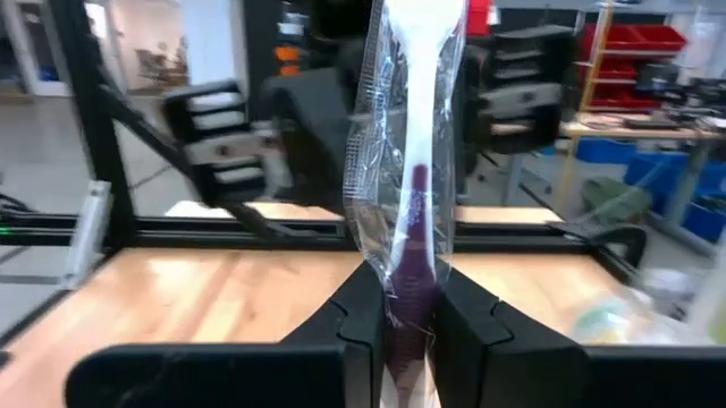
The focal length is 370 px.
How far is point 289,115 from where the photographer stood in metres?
0.143

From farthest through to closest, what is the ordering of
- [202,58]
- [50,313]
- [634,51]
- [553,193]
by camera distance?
[202,58] > [634,51] > [553,193] > [50,313]

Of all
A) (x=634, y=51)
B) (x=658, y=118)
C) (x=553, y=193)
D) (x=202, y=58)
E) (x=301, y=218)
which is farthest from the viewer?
(x=202, y=58)

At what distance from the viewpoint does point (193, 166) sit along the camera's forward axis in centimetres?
16.7

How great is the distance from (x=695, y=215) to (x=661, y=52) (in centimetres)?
204.3

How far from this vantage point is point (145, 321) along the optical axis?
1.342 ft

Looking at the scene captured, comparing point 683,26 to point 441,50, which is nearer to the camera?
point 441,50

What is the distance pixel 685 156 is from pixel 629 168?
0.507 metres

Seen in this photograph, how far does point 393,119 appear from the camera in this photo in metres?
0.092

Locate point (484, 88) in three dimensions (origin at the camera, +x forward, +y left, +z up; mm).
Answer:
(171, -56, 55)

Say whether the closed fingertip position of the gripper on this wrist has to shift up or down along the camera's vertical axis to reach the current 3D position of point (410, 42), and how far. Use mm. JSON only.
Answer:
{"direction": "up", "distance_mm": 59}

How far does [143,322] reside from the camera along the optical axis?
0.407 metres

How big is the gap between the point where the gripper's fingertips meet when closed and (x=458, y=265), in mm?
447

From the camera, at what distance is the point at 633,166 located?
283.1 centimetres

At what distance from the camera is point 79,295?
44.9 cm

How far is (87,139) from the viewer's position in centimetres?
49.2

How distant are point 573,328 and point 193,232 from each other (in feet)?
1.758

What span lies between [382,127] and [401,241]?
30mm

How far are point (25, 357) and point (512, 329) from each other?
1.580 feet

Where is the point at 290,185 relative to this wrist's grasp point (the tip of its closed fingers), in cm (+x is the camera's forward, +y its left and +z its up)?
(5.2, 4.3, 2.8)

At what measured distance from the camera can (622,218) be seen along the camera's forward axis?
261.2 cm

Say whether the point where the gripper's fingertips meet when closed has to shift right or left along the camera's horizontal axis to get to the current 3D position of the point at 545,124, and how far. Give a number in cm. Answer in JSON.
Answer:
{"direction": "right", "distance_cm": 7.9}

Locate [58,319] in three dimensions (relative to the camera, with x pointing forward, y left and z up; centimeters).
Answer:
(40.8, 34.4, -12.7)

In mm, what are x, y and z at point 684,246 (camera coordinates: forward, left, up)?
(2391, -2110, -264)

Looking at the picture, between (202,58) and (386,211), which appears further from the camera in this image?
(202,58)

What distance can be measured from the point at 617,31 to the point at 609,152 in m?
1.274

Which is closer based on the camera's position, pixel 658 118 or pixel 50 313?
pixel 50 313
